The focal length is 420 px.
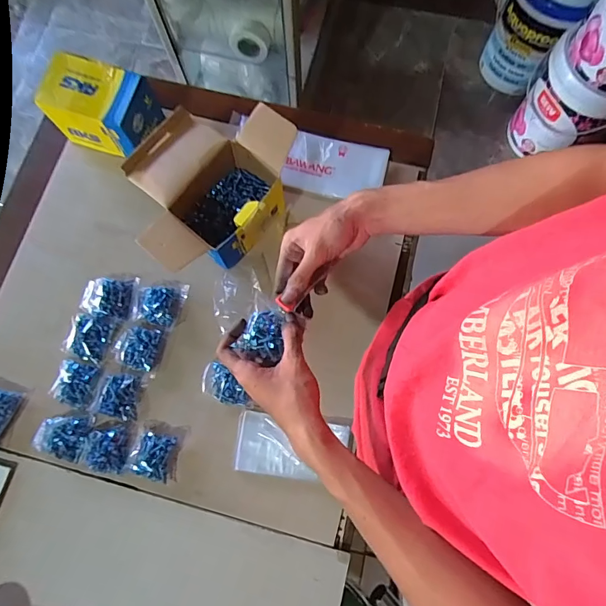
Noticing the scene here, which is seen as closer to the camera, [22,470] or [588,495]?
[588,495]

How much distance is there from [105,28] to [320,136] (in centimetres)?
158.1

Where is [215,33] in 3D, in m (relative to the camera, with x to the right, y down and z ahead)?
(-0.247, -0.758, 1.169)

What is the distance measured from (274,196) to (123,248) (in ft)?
0.84

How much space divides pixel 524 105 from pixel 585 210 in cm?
145.7

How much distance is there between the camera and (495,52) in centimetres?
149.1

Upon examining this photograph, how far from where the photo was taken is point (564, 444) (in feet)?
0.73

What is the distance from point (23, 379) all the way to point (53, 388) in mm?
70

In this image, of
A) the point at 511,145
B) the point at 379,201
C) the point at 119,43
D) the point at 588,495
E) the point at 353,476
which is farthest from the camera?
the point at 119,43

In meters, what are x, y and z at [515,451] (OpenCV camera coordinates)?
(0.131, 0.092, 0.256)

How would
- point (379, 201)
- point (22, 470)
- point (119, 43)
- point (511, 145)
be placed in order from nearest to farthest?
1. point (379, 201)
2. point (22, 470)
3. point (511, 145)
4. point (119, 43)

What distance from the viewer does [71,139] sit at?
2.309ft

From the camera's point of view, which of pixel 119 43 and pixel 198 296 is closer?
pixel 198 296

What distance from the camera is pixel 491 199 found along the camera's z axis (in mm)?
395

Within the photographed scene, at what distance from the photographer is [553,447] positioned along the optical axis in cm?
22.8

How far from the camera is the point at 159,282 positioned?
2.130 ft

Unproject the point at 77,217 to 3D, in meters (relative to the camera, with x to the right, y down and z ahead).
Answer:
(-0.376, -0.142, 0.691)

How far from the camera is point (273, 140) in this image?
0.60 metres

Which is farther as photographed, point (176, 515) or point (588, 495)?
point (176, 515)

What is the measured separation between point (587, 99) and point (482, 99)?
1.675 feet

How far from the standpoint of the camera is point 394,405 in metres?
0.35

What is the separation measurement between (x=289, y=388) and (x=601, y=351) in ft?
0.83

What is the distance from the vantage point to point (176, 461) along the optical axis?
585 millimetres
